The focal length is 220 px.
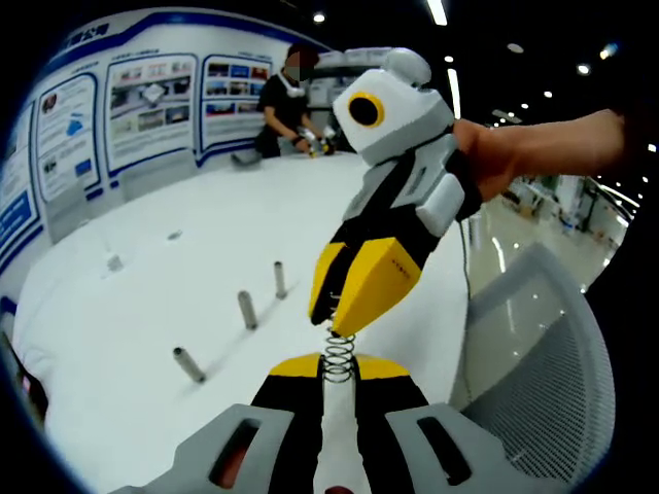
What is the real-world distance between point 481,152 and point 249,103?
2.697 meters

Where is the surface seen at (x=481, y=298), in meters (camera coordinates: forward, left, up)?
(0.297, -0.247, -0.078)

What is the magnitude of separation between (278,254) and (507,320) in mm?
401

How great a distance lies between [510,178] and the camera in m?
0.142

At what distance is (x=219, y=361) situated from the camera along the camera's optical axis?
204mm

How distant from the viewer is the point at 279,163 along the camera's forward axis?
1.164 m

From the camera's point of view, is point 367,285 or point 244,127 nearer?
point 367,285

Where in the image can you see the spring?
(339, 358)

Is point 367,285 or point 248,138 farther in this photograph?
point 248,138

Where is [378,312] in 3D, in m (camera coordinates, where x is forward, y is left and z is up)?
(0.096, -0.021, -0.028)

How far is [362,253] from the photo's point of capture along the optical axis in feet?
0.328

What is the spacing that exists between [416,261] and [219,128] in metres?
2.513

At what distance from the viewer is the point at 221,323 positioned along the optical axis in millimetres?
250

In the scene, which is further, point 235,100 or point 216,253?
point 235,100

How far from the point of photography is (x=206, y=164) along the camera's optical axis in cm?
190.6

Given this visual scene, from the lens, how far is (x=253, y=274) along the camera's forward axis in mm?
340

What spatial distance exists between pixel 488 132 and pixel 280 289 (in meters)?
0.305

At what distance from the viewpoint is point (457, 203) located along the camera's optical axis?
100mm
